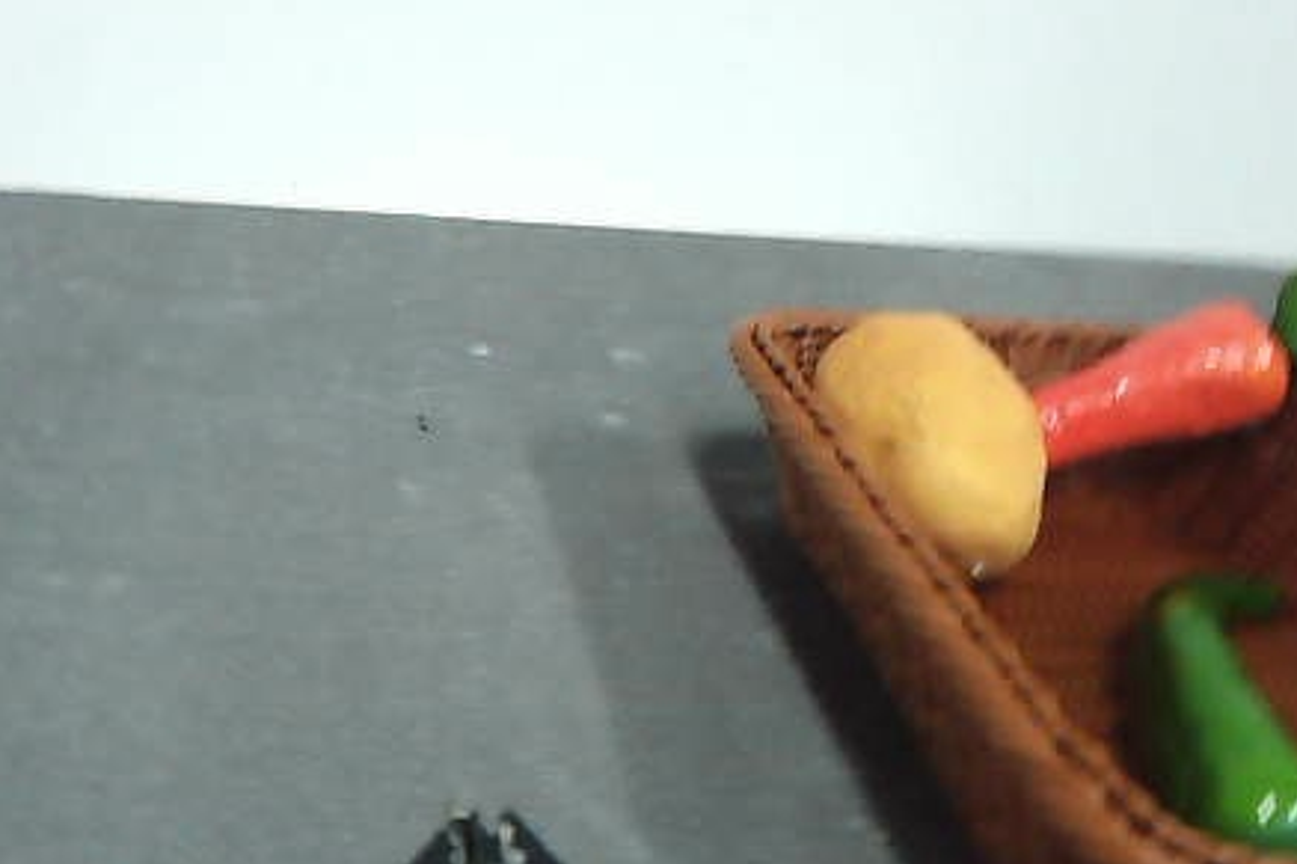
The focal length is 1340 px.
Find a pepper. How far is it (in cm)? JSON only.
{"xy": [1224, 722], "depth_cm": 31.1}
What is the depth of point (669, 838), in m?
0.319
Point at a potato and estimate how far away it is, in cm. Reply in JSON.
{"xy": [939, 434], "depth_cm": 38.0}
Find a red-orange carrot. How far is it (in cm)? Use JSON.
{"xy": [1156, 384], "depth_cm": 43.8}
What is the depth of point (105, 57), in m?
0.674
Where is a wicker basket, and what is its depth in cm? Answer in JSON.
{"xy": [1058, 823], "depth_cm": 24.8}
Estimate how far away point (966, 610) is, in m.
0.298
